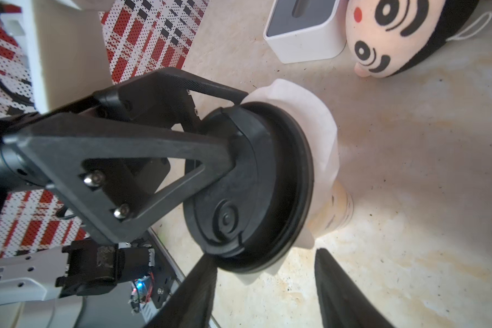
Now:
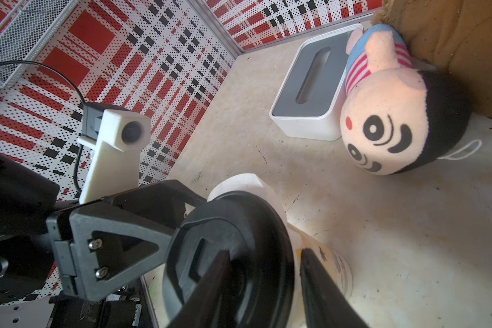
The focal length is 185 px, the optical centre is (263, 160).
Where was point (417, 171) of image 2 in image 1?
[420, 68]
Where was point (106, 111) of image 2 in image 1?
out of view
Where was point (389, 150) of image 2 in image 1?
[401, 32]
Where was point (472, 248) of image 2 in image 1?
[472, 125]
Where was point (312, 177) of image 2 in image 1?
hidden
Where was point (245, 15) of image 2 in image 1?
out of view
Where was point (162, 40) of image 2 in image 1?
out of view
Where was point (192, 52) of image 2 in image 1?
out of view
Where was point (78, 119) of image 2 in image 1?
hidden
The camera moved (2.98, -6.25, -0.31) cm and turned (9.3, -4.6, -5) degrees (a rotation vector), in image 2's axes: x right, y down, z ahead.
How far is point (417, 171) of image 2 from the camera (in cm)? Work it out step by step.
Same point in image 1: (420, 68)
Lens distortion: small, but non-square pixels can throw off triangulation
Estimated depth: about 22.3 cm
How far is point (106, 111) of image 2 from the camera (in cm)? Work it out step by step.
Same point in image 1: out of view, so can't triangulate
Estimated depth: about 15.0 cm
